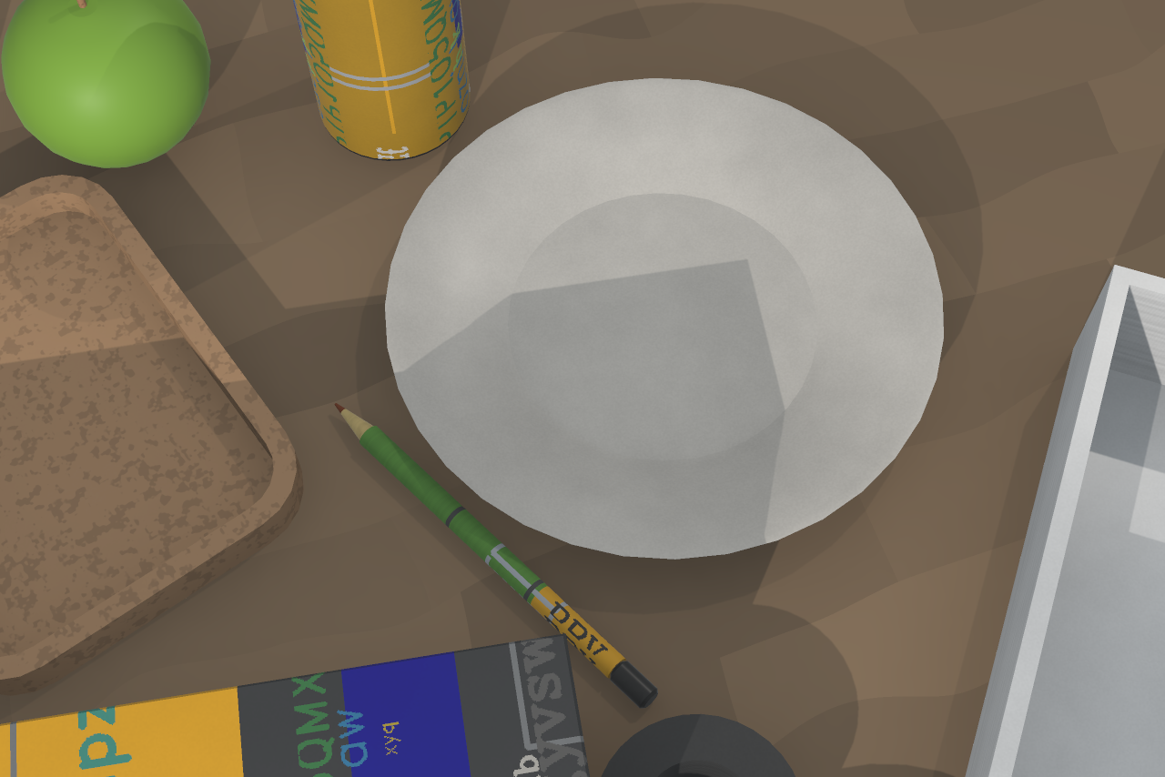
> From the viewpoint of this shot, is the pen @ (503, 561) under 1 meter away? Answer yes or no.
Yes
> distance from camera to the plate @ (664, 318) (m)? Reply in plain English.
From where the picture was taken, the plate @ (664, 318) is about 0.560 meters away.
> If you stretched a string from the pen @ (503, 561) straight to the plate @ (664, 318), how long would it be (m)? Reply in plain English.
The direct distance between the pen @ (503, 561) and the plate @ (664, 318) works out to 0.100 meters.
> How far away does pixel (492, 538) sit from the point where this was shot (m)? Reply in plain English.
Seen from the camera, pixel (492, 538) lies at a depth of 0.521 meters.
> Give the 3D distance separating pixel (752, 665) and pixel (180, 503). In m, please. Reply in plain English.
Pixel (180, 503) lies at a distance from pixel (752, 665) of about 0.182 meters.
